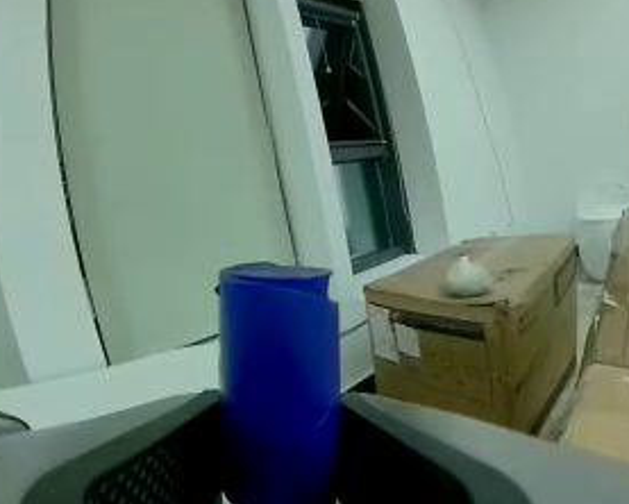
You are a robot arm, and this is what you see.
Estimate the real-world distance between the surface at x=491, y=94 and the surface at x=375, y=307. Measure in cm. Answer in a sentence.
From the surface at x=491, y=94 to the surface at x=375, y=307 it is 192.4 centimetres.
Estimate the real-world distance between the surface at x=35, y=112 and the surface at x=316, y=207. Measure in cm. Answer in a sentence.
From the surface at x=35, y=112 to the surface at x=316, y=207 it is 89.8 centimetres.
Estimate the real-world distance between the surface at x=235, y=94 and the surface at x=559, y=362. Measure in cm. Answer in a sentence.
From the surface at x=235, y=94 to the surface at x=559, y=362 it is 145.9 centimetres.
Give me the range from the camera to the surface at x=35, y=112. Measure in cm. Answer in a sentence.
From the lens, the surface at x=35, y=112 is about 65.9 centimetres away.
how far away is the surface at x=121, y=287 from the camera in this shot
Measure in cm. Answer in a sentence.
The scene depth at the surface at x=121, y=287 is 94.2 centimetres.
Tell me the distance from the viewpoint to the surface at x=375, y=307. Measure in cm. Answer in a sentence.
The surface at x=375, y=307 has a depth from the camera of 98.0 centimetres.
